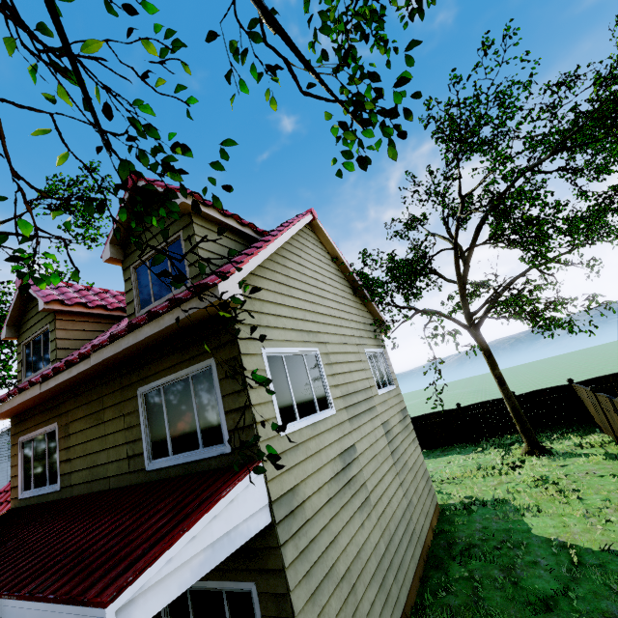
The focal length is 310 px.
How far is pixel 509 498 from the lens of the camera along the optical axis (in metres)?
9.51

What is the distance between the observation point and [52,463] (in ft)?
22.8

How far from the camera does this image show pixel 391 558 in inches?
242

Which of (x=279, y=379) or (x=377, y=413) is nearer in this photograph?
(x=279, y=379)

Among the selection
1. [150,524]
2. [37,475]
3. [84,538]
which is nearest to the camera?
[150,524]

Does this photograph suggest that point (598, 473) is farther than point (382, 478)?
Yes

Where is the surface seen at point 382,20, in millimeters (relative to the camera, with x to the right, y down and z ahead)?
(1138, -4442, 4762)

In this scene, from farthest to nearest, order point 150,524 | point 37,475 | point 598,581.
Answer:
point 37,475 → point 598,581 → point 150,524

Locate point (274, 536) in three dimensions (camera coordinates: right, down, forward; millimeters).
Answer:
(-437, 2899, 3939)

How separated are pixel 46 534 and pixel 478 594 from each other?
7703 millimetres

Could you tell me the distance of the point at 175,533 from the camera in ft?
9.89

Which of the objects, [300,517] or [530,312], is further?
[530,312]

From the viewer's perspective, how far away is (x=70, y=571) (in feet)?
10.1

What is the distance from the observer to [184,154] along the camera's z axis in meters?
3.15

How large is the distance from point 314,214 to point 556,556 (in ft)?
31.8

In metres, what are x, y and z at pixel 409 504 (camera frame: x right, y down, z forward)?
(2.61, 5.05, 7.98)

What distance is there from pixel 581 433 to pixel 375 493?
1260cm

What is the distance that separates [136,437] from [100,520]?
1.46 m

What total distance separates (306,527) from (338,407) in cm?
246

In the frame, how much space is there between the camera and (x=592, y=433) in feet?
42.9

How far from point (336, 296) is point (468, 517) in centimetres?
756

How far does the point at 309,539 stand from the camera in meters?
4.38

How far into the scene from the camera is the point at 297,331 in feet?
20.7
